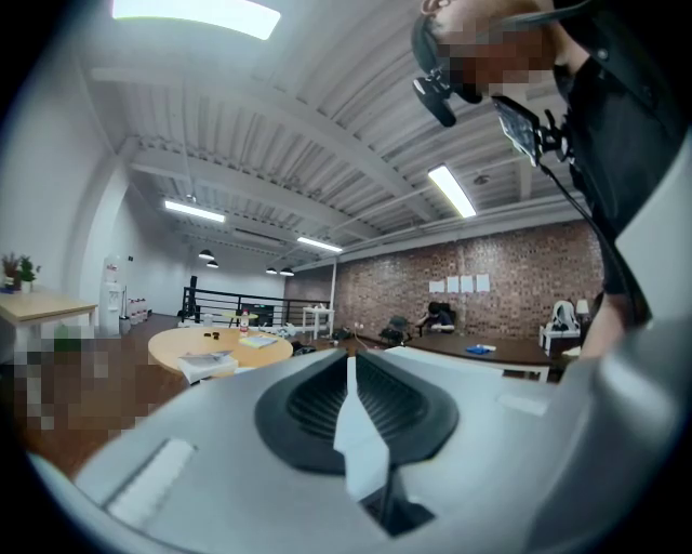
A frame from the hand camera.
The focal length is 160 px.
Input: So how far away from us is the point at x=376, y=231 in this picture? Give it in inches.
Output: 157 inches
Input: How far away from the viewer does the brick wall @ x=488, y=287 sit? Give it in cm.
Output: 224 centimeters
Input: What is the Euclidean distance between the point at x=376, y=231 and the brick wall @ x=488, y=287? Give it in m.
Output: 2.71 meters
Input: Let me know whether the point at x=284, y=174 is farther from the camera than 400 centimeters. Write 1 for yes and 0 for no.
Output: 0
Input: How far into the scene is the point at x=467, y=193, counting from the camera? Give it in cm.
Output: 219 centimeters
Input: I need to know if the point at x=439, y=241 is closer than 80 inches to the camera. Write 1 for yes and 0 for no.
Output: 0
